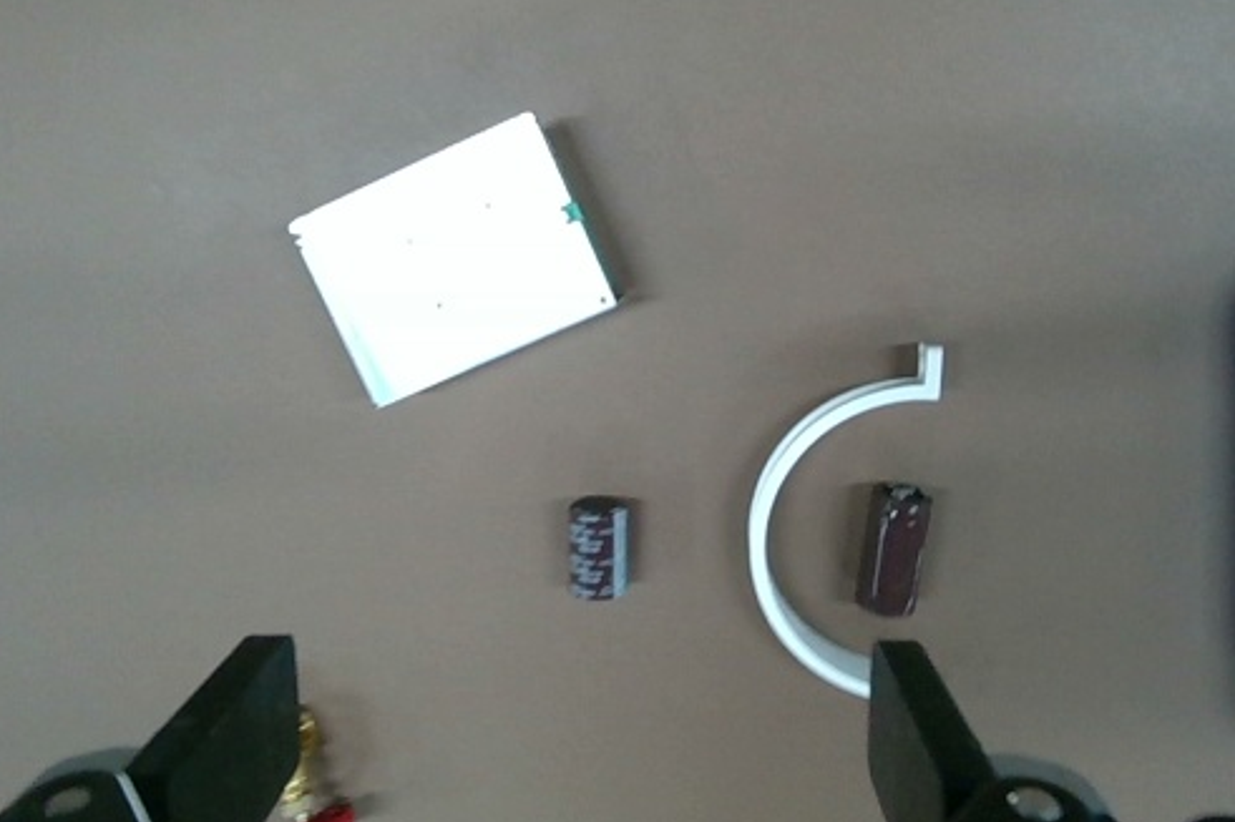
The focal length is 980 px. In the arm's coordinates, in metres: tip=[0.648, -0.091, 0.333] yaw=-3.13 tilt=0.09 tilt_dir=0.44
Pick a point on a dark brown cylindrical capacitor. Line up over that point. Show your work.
Dark brown cylindrical capacitor: at (896, 521)
Spot straight below the gripper: (681, 362)
Gap right in the picture ≈ 0.104 m
Gap up in the picture ≈ -0.075 m
Picture right, in the arm's axes = (cos(yaw), sin(yaw)) = (cos(-3.13), sin(-3.13)) = (-1.000, -0.012)
Picture up, in the arm's axes = (-sin(yaw), cos(yaw)) = (0.012, -1.000)
Move = gap right × picture right + gap up × picture up = 0.104 × (-1.000, -0.012) + (-0.075) × (0.012, -1.000) = (-0.105, 0.074) m
Goal = tip + move = (0.648, -0.091) + (-0.105, 0.074) = (0.543, -0.017) m
Length of the move = √((-0.105)² + 0.074²) = 0.128 m
Lined up before the move (within 0.02 m)? 0.128 ≥ 0.02, so no
